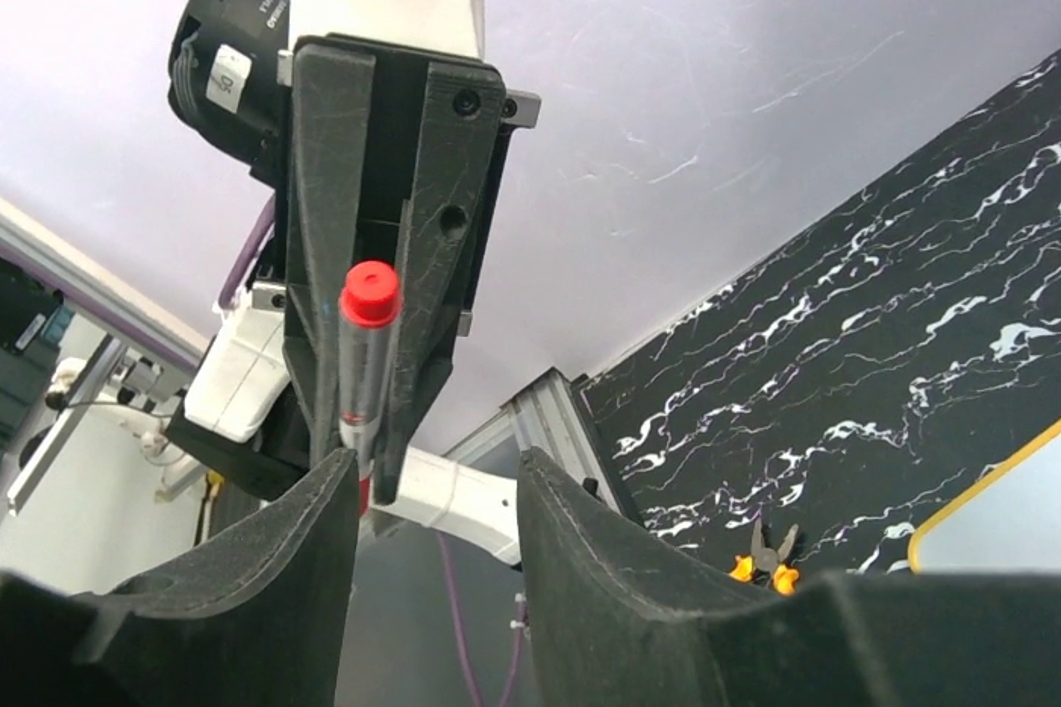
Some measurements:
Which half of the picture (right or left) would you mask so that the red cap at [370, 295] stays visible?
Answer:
right
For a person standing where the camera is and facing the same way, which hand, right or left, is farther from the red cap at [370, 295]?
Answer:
right
